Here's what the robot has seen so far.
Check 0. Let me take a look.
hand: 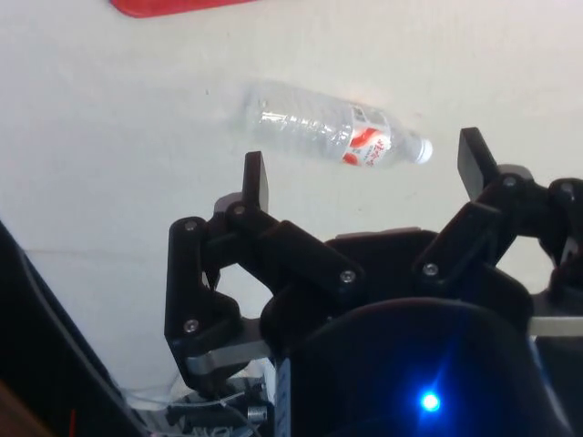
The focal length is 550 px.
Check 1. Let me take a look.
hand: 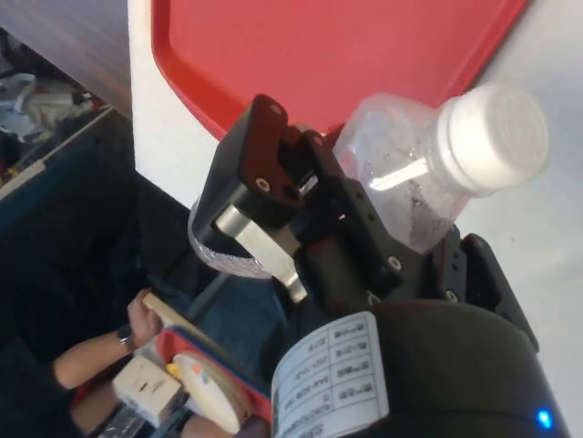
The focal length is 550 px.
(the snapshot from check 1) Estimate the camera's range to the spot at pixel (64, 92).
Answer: 215.8cm
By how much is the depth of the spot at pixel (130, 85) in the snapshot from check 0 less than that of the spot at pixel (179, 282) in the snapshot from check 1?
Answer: 117.9cm
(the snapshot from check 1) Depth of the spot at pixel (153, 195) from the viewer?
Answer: 150.7cm
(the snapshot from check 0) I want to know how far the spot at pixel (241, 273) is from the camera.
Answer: 83.9cm
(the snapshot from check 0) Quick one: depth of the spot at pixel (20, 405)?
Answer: 109.5cm
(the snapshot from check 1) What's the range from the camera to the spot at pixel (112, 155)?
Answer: 187.8cm
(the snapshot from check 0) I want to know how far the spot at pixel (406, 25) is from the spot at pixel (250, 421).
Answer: 80.5cm
